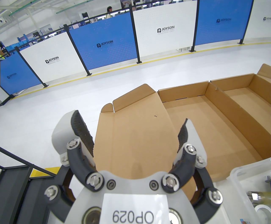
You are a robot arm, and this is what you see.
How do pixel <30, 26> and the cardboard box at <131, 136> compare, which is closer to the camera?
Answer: the cardboard box at <131, 136>
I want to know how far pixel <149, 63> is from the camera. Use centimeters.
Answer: 251.5 cm
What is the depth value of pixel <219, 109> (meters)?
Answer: 0.364 m
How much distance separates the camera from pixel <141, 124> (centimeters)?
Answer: 33.4 cm
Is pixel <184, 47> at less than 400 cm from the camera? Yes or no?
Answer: yes
